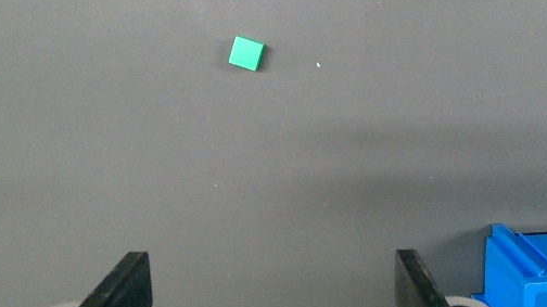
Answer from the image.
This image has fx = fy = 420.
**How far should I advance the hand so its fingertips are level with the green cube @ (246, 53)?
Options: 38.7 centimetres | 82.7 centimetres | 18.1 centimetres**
38.7 centimetres

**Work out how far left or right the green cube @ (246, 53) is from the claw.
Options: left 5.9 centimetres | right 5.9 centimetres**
left 5.9 centimetres

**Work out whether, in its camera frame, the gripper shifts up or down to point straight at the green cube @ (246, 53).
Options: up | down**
up

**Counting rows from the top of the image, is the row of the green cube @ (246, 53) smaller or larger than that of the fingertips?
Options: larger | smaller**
smaller

